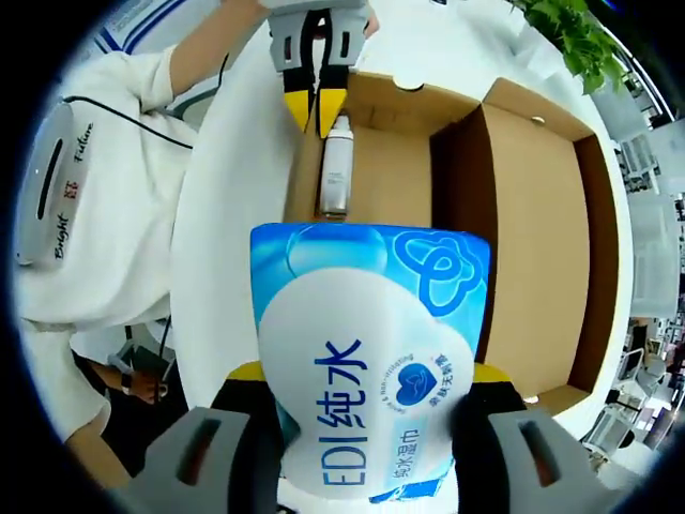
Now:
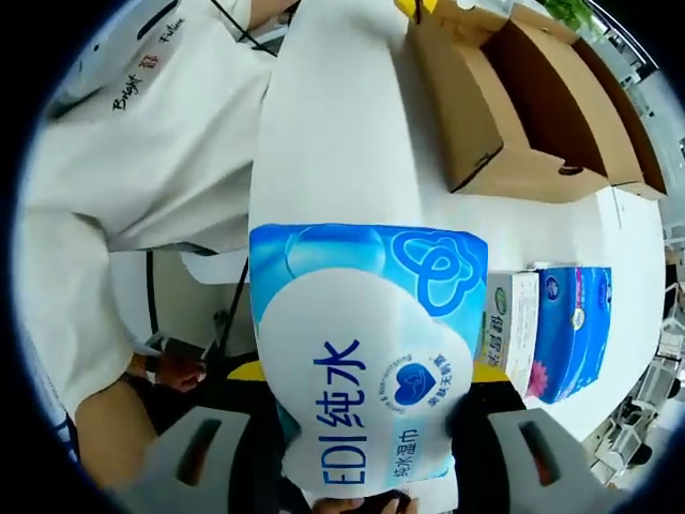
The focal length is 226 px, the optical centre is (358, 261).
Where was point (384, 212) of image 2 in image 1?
hidden
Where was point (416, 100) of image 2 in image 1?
hidden
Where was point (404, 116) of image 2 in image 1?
hidden
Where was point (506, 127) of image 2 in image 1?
hidden
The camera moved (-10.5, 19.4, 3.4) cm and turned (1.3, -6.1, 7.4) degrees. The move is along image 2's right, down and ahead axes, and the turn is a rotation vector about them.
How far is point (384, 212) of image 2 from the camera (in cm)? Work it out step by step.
Same point in image 1: hidden, so can't triangulate
Depth ≈ 19.1 cm
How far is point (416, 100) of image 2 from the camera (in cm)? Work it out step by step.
Same point in image 1: hidden, so can't triangulate
Depth ≈ 19.9 cm
